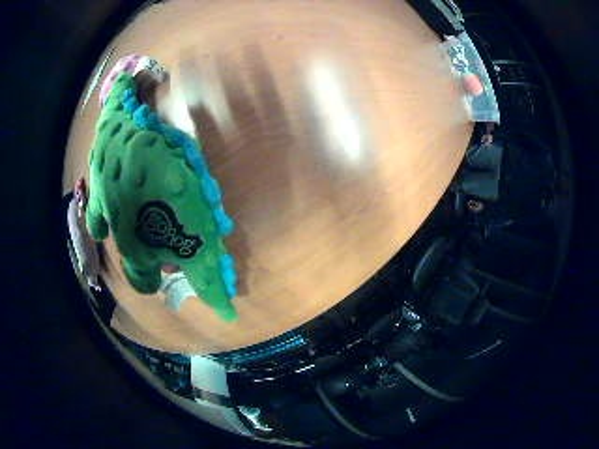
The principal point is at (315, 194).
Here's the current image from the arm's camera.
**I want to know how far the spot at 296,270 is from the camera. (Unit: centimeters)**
About 14.5 centimeters

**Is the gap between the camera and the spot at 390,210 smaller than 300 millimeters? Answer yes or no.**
Yes

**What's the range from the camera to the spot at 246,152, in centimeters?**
About 10.9 centimeters

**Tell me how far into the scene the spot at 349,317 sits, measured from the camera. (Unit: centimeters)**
About 141.0 centimeters

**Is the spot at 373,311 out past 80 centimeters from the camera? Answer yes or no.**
Yes

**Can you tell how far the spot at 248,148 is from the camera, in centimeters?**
About 10.9 centimeters

